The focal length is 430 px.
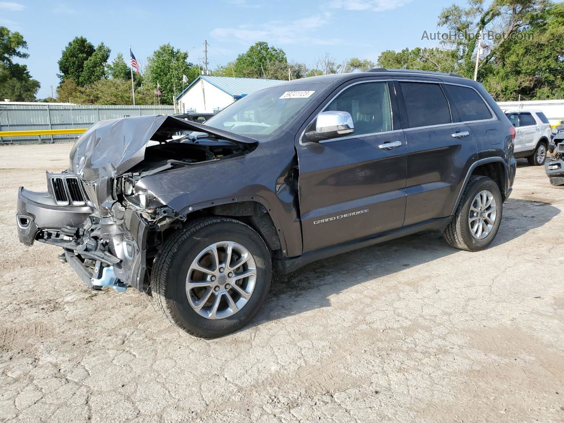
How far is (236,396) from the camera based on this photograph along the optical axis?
101 inches

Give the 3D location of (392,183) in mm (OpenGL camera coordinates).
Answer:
(1032, 266, -4055)

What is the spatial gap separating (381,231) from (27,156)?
18555mm

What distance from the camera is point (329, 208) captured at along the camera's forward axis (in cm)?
365

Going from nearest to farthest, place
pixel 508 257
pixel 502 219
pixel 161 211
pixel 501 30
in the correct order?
pixel 161 211
pixel 508 257
pixel 502 219
pixel 501 30

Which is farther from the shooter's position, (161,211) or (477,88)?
(477,88)

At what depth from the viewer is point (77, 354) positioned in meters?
3.05

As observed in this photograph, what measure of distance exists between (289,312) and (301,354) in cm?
64

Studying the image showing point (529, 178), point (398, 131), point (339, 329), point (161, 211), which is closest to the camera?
point (161, 211)

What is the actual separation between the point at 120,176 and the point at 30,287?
188 centimetres

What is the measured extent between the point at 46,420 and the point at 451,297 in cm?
319

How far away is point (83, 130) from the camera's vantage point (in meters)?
28.7

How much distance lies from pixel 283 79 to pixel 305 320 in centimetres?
5273

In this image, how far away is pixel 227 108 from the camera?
4805mm

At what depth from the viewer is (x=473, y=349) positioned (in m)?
3.01

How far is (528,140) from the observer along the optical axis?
1293 cm

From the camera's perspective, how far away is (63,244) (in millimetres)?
3592

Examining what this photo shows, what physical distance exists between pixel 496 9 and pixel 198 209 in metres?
47.6

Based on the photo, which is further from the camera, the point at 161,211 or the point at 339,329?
the point at 339,329

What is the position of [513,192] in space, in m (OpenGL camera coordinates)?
(4.75, 0.39, -8.89)

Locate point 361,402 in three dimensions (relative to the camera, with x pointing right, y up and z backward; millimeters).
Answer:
(458, -1098, -2500)

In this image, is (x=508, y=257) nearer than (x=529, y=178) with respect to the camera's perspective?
Yes

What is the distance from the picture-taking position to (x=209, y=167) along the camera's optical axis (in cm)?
313
